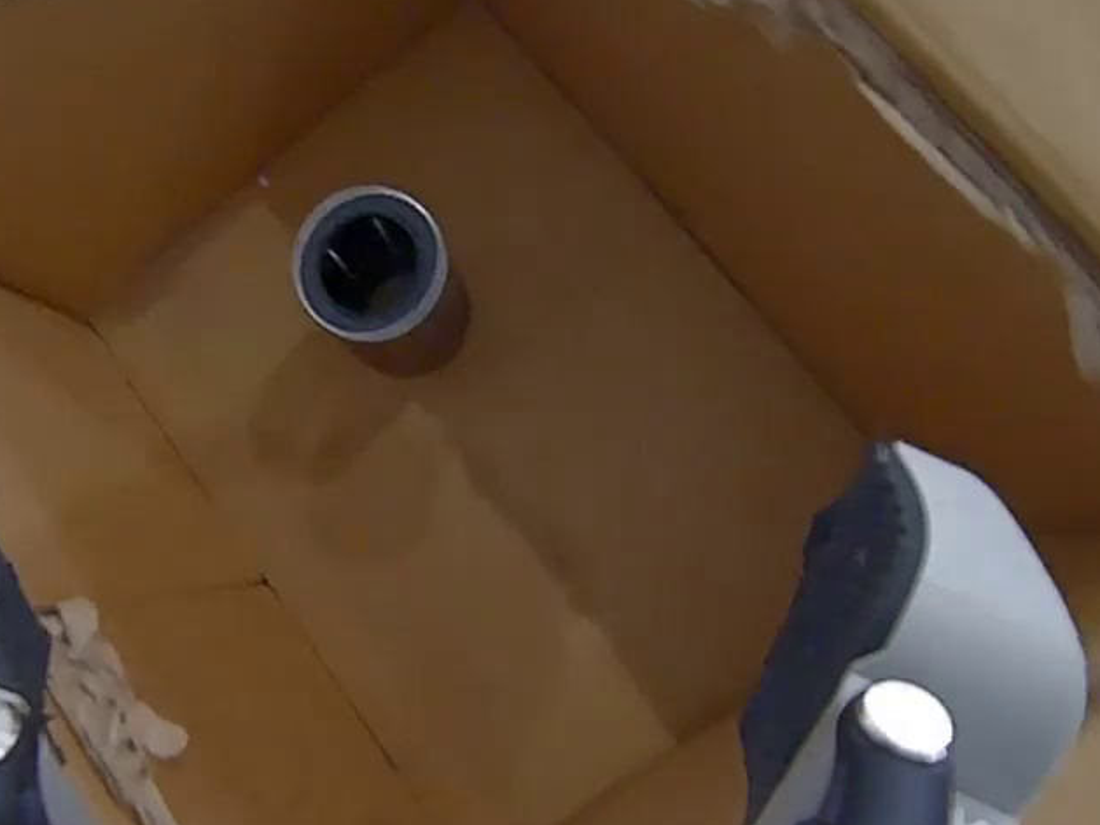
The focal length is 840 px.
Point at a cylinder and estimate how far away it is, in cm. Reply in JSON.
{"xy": [376, 282], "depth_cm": 29.7}
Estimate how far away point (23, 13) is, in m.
0.225
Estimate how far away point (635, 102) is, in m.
0.281
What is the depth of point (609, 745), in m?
0.310
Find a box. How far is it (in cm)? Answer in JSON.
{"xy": [997, 25], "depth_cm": 15.8}
